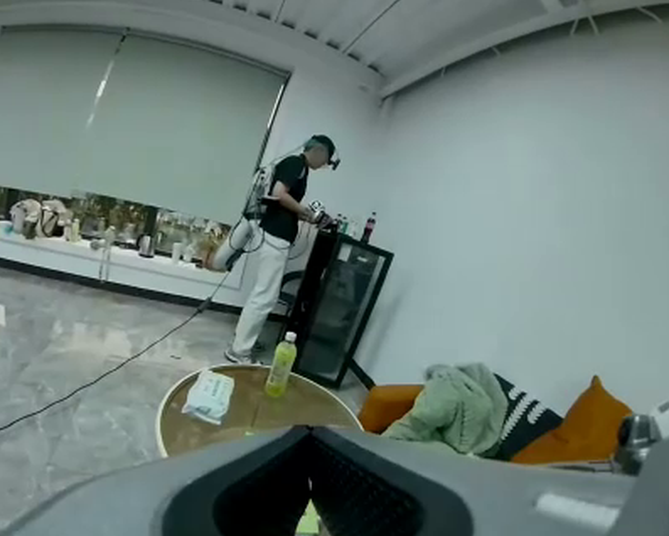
Prompt: camera distance: pixel (181, 277) less than pixel (358, 235)? (yes/no)
Response: No.

Prompt: Find out if pixel (125, 167) is farther than 4 metres from the camera
(yes/no)
Response: No.

Prompt: Along the viewing direction, how far away is pixel (540, 332), in m? Digits only.
Response: 0.95

Prompt: Which object lies further away from the lens, pixel (285, 110) or pixel (250, 319)?
Response: pixel (285, 110)

Prompt: Give me the direct distance from pixel (110, 366) to pixel (181, 277). Use m. Digits only.
Response: 1.23

Prompt: I need to know: is pixel (110, 366) over 0.55 metres from the camera? (yes/no)
Response: Yes.

Prompt: Checking: how far is pixel (540, 332) from pixel (250, 319), in m? Digits only.
Response: 1.55

